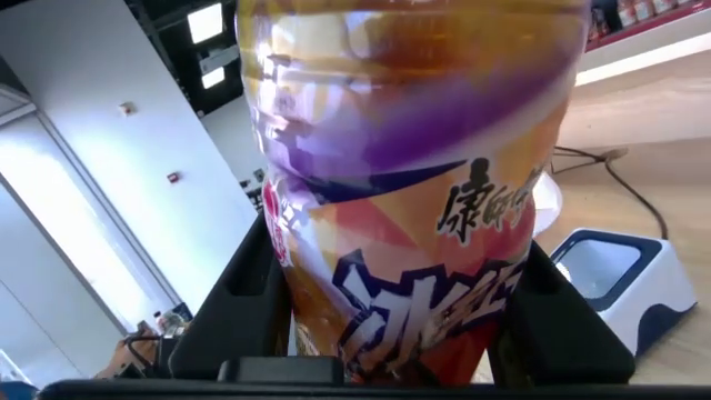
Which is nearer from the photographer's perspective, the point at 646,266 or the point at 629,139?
the point at 646,266

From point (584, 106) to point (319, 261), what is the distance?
2.560 feet

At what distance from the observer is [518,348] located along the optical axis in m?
0.075

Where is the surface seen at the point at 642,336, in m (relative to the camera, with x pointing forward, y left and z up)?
(0.297, -0.234, -0.110)

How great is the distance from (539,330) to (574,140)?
809 mm

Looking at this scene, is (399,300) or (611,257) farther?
(611,257)

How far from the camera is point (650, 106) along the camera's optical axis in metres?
0.590

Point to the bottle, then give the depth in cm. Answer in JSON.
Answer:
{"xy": [411, 190], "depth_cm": 6.1}

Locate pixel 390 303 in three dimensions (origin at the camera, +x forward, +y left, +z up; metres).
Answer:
(0.071, -0.007, -0.020)

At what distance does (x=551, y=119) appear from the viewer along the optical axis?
63 millimetres

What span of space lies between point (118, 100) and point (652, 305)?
10.151 feet

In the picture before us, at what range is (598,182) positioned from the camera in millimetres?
589

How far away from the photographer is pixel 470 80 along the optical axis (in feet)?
0.176

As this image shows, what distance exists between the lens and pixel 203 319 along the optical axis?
7.4 centimetres

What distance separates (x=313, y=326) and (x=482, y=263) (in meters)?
0.040

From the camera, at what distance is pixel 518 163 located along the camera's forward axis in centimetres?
6.3

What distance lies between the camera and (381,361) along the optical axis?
7.9 centimetres
